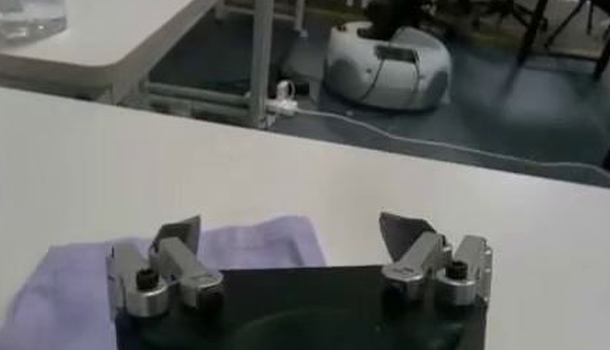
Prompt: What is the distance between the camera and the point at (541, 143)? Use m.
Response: 2.05

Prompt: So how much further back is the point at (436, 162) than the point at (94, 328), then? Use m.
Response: 0.15

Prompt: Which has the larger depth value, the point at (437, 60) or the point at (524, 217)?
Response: point at (437, 60)

